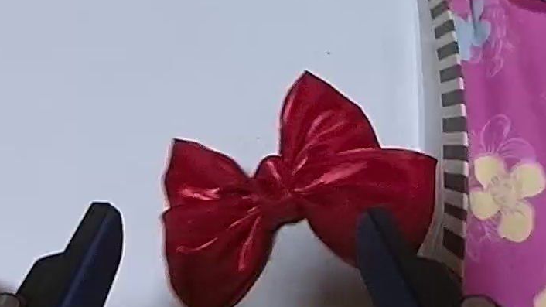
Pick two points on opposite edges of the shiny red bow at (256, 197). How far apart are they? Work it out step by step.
True size ≈ 9.3 cm
Opposite edges: (165, 231), (392, 148)
Size in pixels = √((392 − 165)² + (231 − 148)²) = 242 px
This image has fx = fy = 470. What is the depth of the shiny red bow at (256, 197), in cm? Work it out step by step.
Depth = focal length × true size ÷ size in pixels = 470 × 9.3 ÷ 242 = 18.1 cm
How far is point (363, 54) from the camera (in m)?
0.229
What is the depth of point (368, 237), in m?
0.105
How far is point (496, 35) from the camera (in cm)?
21.4
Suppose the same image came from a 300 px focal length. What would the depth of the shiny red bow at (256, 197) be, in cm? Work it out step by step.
Depth = focal length × true size ÷ size in pixels = 300 × 9.3 ÷ 242 = 11.5 cm
